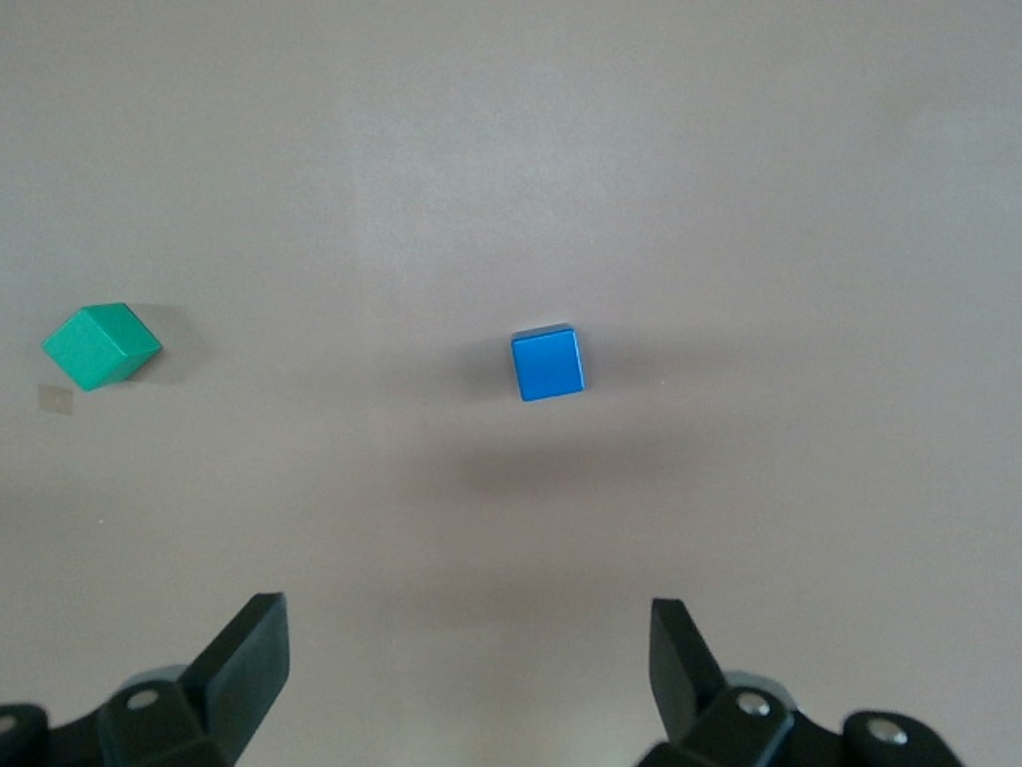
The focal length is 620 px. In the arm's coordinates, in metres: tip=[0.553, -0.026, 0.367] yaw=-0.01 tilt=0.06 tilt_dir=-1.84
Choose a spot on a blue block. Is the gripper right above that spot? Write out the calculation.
Blue block: at (548, 358)
Going straight down, the gripper lands at: (504, 380)
Offset right in the image ≈ 0.035 m
Offset up in the image ≈ 0.024 m
Image right, in the arm's axes = (cos(yaw), sin(yaw)) = (cos(-0.01), sin(-0.01)) = (1.000, -0.010)
Image up, in the arm's axes = (-sin(yaw), cos(yaw)) = (0.010, 1.000)
Move = offset right × image right + offset up × image up = 0.035 × (1.000, -0.010) + 0.024 × (0.010, 1.000) = (0.035, 0.024) m
New position = tip + move = (0.553, -0.026) + (0.035, 0.024) = (0.588, -0.002) m
Length of the move = √(0.035² + 0.024²) = 0.042 m
Lined up (within 0.02 m)? 0.042 ≥ 0.02, so no
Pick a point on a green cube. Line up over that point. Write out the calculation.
Green cube: at (104, 342)
Going straight down, the gripper lands at: (504, 380)
Offset right in the image ≈ -0.307 m
Offset up in the image ≈ 0.043 m
Image right, in the arm's axes = (cos(yaw), sin(yaw)) = (cos(-0.01), sin(-0.01)) = (1.000, -0.010)
Image up, in the arm's axes = (-sin(yaw), cos(yaw)) = (0.010, 1.000)
Move = offset right × image right + offset up × image up = -0.307 × (1.000, -0.010) + 0.043 × (0.010, 1.000) = (-0.307, 0.046) m
New position = tip + move = (0.553, -0.026) + (-0.307, 0.046) = (0.246, 0.020) m
Length of the move = √((-0.307)² + 0.046²) = 0.310 m
Lined up before moving (within 0.02 m)? 0.310 ≥ 0.02, so no
